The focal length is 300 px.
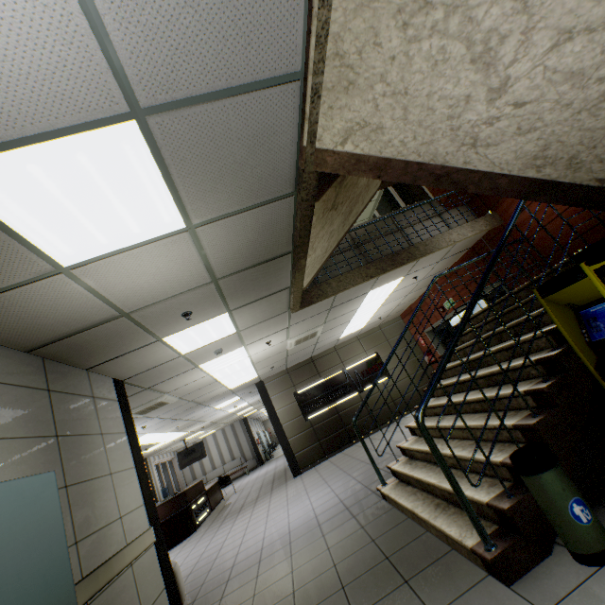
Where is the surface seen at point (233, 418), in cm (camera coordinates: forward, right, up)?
(1820, -418, -697)

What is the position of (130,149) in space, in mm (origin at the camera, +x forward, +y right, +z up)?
(1772, -1005, 895)

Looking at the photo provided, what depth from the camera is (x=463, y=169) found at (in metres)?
2.30

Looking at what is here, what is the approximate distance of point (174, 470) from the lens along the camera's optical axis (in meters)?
19.3

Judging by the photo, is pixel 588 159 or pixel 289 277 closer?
pixel 588 159

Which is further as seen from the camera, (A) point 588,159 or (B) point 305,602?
(B) point 305,602

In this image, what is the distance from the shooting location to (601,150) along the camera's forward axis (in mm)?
2029

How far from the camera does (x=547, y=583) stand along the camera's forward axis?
188 cm

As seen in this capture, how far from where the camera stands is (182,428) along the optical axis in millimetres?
12625

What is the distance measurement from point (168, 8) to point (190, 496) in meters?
12.0

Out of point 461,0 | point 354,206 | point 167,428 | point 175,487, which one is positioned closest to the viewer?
point 461,0

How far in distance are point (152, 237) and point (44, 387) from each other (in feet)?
6.99

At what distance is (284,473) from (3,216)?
12434 millimetres

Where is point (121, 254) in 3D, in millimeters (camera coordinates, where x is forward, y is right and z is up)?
(2467, -1476, 389)

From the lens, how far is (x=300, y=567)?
3.69 m

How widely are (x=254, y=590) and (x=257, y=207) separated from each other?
14.7 feet

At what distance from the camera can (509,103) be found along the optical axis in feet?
6.00

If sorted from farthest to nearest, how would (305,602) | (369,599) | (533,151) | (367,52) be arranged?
(305,602)
(369,599)
(533,151)
(367,52)

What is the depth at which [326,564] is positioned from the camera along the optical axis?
11.3ft

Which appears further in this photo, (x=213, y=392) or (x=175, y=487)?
(x=175, y=487)

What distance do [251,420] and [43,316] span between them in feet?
80.4

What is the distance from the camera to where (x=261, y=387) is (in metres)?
10.7

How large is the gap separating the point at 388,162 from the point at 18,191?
2375 millimetres
